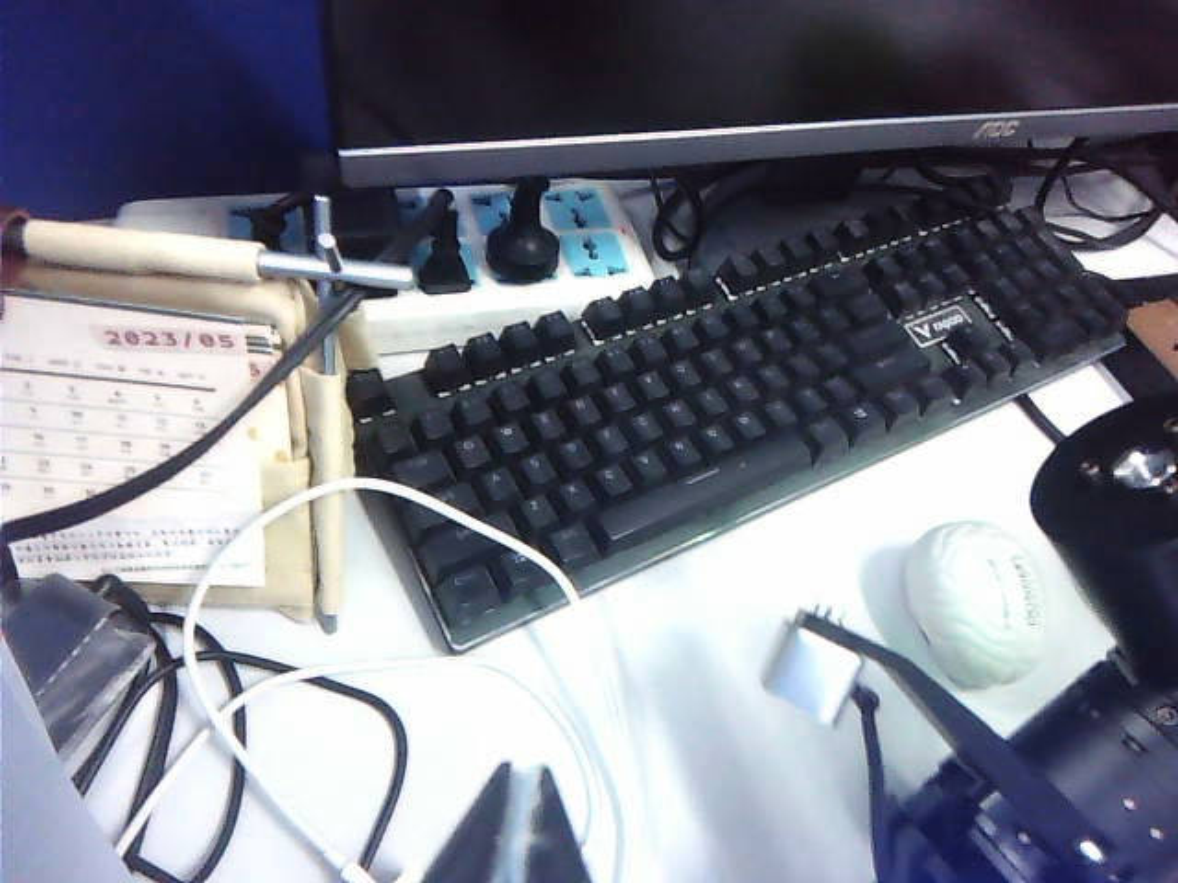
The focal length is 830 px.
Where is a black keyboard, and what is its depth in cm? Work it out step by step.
Location: (737, 398)
Endpoints: (705, 274), (777, 504)
Apparent size = √((777 - 705)² + (504 - 274)²) = 241 px
Actual size ≈ 12.8 cm
Depth = focal length · actual size / apparent size = 830 · 12.8 / 241 = 44.1 cm
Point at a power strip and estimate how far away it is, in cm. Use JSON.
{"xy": [424, 328], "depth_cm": 42.3}
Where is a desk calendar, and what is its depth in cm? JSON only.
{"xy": [131, 442], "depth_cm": 29.5}
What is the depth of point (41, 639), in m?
0.281
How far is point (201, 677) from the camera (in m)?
0.333
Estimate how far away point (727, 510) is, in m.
0.393
